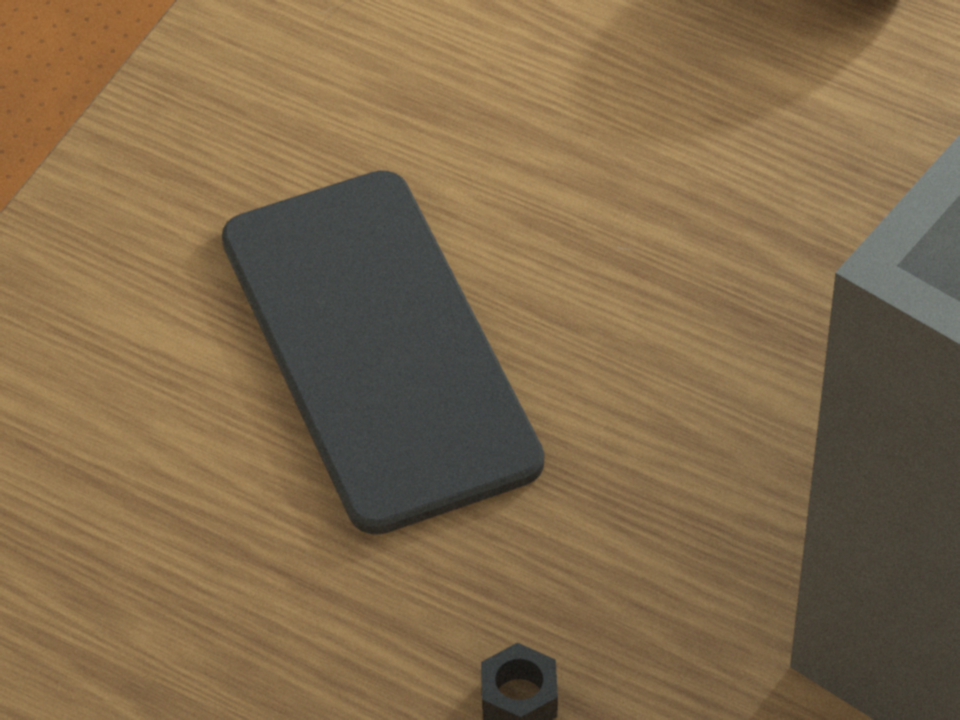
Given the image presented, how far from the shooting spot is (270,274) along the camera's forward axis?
127.8cm

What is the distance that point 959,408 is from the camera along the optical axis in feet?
3.32

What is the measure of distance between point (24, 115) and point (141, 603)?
1.28m

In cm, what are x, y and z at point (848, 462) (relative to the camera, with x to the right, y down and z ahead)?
(11.5, 3.2, 107.1)

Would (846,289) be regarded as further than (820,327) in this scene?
No

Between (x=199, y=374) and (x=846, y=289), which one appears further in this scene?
(x=199, y=374)

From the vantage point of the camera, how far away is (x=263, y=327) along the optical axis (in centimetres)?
126.5

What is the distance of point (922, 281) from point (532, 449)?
256 mm

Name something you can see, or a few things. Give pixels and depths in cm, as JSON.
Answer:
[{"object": "nut", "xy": [522, 669], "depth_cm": 117.6}]

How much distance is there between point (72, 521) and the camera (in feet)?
4.01

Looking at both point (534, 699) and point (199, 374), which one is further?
point (199, 374)

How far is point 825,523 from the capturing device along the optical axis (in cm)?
110.4

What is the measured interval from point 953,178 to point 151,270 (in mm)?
374

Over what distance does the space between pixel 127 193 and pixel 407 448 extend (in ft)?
0.55

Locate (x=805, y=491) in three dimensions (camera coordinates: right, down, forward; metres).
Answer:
(0.116, 0.047, 1.227)

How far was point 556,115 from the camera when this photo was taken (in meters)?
1.33

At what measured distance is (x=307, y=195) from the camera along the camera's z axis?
4.266ft

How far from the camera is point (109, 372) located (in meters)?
1.26
